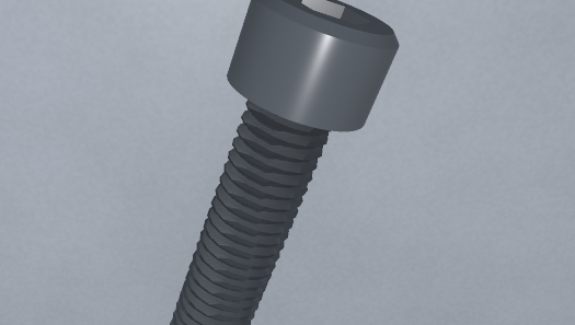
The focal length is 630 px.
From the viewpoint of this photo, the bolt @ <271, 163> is 0.080 meters away.
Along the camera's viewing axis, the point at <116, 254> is 0.101 meters out.
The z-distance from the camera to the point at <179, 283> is 0.104 meters.
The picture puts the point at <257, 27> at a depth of 0.073 meters.
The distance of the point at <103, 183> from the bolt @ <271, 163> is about 0.030 meters.
